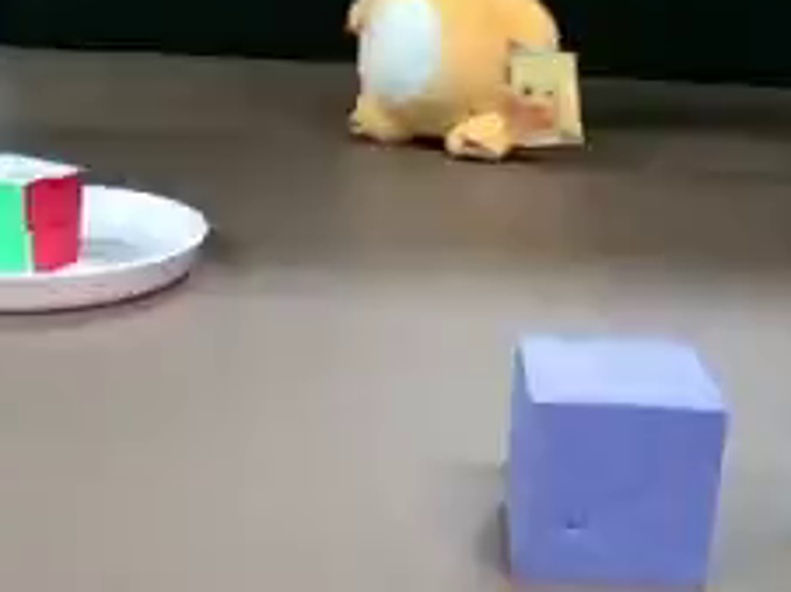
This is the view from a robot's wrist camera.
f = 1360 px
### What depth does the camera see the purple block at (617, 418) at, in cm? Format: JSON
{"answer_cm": 40.4}

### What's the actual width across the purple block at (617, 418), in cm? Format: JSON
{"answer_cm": 6.2}

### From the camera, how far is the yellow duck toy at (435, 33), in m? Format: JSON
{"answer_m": 1.019}

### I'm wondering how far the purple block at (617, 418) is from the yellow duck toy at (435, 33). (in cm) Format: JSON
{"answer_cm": 65.8}

